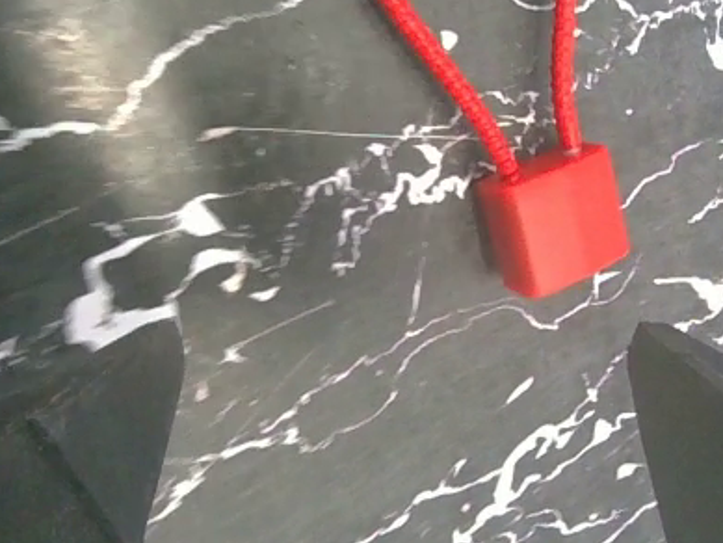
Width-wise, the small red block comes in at 0.035 metres.
